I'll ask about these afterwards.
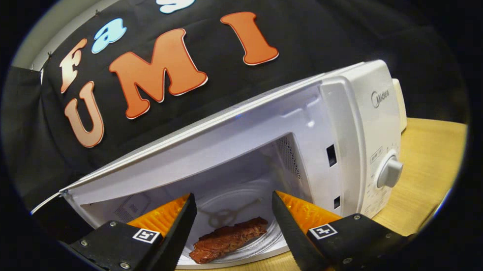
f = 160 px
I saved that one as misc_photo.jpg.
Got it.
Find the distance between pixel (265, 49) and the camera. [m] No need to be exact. Roughly 0.52 m from the viewpoint.
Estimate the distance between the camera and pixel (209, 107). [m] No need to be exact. Around 0.53 m.
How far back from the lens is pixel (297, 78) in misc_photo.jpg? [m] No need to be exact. Roughly 0.56 m.
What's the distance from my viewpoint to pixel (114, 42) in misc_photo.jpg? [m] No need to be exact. About 0.40 m from the camera.
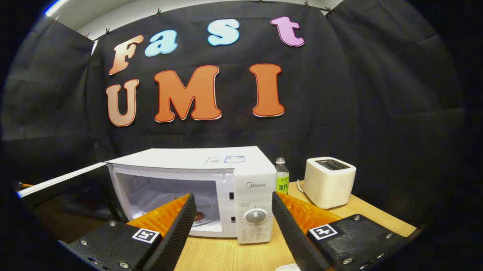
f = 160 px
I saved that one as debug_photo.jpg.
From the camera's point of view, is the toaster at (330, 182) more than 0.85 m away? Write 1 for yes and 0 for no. 0
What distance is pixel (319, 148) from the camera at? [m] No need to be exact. Somewhere near 0.75 m.
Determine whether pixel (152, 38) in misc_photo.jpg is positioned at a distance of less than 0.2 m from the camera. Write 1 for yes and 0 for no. 0
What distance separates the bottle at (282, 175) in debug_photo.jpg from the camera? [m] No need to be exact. That's 0.49 m.
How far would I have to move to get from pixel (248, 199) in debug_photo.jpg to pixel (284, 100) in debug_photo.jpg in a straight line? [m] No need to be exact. Close to 0.61 m.
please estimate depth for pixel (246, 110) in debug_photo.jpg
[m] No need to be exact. Around 0.73 m.
